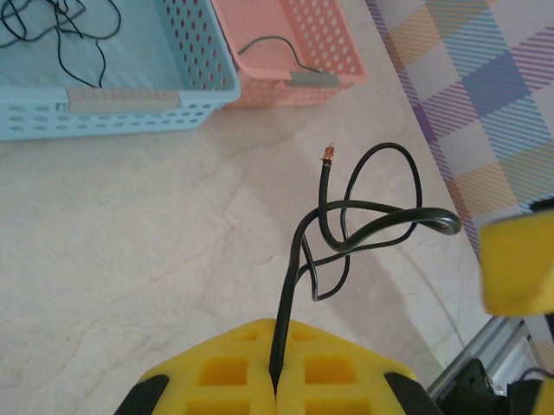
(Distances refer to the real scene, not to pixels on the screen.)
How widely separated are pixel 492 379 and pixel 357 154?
1.381 feet

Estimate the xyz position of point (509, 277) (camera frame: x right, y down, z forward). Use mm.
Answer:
(72, 21, 102)

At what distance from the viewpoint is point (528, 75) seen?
58.0cm

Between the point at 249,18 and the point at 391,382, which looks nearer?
the point at 391,382

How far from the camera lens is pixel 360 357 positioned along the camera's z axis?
0.227 ft

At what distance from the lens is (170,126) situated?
1.104 feet

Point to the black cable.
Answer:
(322,185)

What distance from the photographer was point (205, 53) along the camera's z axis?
1.091 feet

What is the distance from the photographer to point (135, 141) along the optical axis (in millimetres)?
325

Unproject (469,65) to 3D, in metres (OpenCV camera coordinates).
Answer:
(0.378, -0.275, 0.643)

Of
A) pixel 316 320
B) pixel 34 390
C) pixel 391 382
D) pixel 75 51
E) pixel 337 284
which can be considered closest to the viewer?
pixel 391 382

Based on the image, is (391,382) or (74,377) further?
(74,377)

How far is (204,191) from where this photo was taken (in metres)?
0.35

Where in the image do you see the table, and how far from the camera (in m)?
[131, 260], 0.290 m

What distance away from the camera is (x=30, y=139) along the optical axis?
0.901ft

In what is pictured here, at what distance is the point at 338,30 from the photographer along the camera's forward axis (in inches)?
18.01

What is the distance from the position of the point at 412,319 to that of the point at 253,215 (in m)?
0.28

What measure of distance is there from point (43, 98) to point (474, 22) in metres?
0.72

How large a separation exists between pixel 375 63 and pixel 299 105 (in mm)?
267
